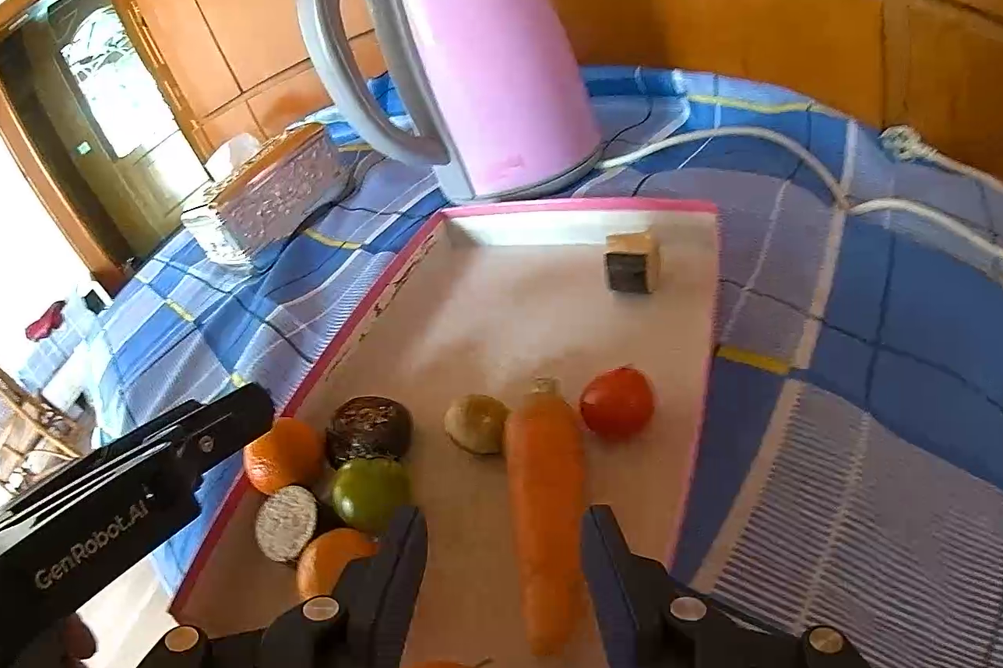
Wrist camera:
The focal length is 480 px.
**To grasp the red tomato at (619,402), what opening width is needed in inches? No need to be exact.**
Probably around 1 in.

